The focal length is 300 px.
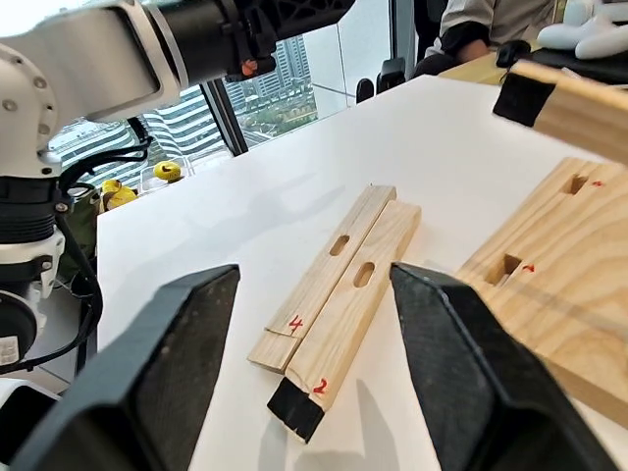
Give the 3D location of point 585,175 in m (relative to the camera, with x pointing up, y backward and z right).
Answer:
(0.074, -0.281, 0.257)

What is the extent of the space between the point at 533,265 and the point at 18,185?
13.83 inches

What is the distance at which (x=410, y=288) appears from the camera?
0.087 m

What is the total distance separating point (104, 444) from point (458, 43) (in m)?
1.180

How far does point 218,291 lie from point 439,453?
6.9 cm

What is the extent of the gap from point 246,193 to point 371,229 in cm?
22.4

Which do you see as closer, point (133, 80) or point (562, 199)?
point (133, 80)

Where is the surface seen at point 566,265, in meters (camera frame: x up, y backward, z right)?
(-0.009, -0.215, 0.182)

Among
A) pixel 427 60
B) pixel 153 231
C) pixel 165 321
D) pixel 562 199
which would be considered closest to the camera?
pixel 165 321

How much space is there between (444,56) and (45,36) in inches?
39.68

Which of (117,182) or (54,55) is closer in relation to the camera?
(54,55)

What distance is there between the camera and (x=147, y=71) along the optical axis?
0.179m

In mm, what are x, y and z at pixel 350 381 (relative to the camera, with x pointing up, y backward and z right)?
(-93, -216, 27)

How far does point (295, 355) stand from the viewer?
0.687 feet

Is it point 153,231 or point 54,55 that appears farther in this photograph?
point 153,231

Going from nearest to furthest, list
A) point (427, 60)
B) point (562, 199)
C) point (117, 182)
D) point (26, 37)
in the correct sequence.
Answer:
1. point (26, 37)
2. point (562, 199)
3. point (427, 60)
4. point (117, 182)

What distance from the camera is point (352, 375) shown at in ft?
0.718

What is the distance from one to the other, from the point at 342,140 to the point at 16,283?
1.436ft

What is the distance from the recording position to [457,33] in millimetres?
901

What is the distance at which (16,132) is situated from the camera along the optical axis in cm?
16.9

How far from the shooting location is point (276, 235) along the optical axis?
356mm

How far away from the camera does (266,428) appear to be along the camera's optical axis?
20.5 centimetres

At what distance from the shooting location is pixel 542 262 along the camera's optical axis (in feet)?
0.724
